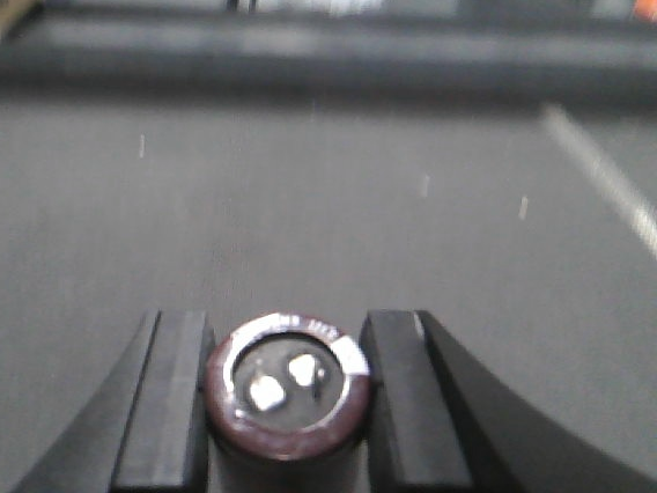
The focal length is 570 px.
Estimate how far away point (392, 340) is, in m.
0.10
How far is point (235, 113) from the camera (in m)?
0.71
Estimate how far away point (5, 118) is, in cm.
67.2
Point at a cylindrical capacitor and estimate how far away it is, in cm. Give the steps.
Position in the image: (288, 385)
Edges: (207, 403), (368, 403)
Size in the image = 368 - 207 = 161 px
Real size ≈ 2.5 cm
Depth = focal length · real size / size in the image = 570 · 2.5 / 161 = 8.9 cm
